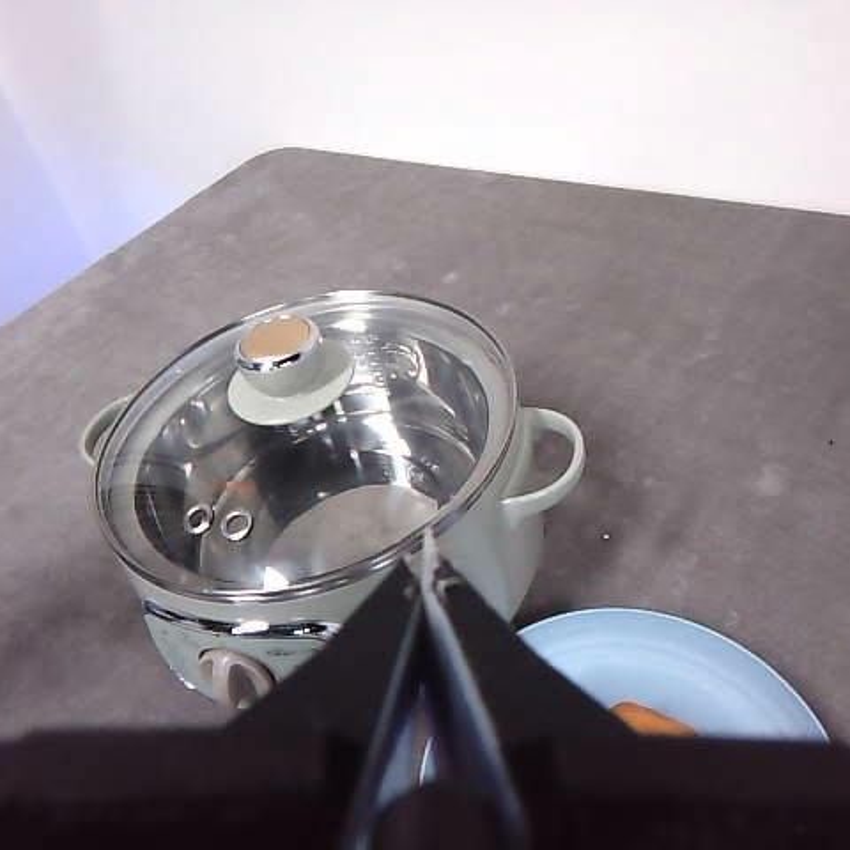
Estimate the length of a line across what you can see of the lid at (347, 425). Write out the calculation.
Real size ≈ 23.1 cm
Edge pixels: (109, 537), (503, 353)
Size in pixels = √((503 - 109)² + (537 - 353)²) = 435 px
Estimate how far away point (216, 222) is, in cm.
95.2
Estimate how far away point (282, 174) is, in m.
1.022
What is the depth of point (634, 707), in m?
0.389
